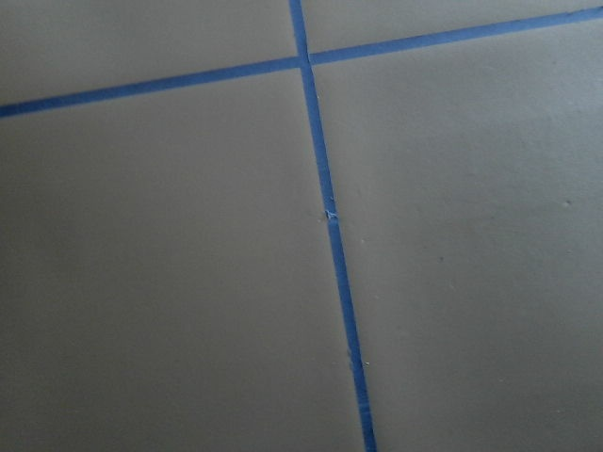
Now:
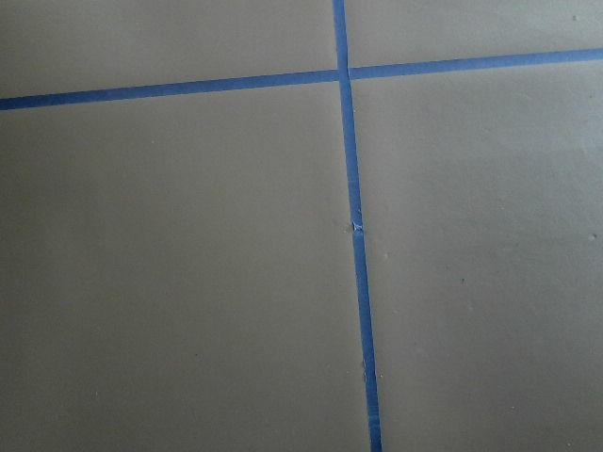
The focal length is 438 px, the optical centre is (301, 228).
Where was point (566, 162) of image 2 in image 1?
[535, 131]
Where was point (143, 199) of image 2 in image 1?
[109, 206]
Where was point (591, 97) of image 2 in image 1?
[554, 63]
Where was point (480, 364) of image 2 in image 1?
[466, 341]
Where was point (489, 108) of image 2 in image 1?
[454, 83]
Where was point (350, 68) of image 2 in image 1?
[310, 53]
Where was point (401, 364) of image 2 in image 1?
[388, 349]
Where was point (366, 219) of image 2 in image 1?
[340, 206]
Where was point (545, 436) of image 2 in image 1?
[536, 405]
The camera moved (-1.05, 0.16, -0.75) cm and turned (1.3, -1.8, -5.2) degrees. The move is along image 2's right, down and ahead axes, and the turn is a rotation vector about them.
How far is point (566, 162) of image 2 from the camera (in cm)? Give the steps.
In image 1: (535, 131)
Lens distortion: small
Without the rotation = (535, 131) rotated by (-1.3, 1.8, 5.2) degrees = (559, 162)
Shift in x = 559 − 566 = -7 px, too small to triangulate
Depth ≈ 38.0 cm
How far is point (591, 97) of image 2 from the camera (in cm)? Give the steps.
In image 1: (554, 63)
Lens distortion: small
Without the rotation = (554, 63) rotated by (-1.3, 1.8, 5.2) degrees = (584, 96)
Shift in x = 584 − 591 = -7 px, too small to triangulate
Depth ≈ 38.0 cm
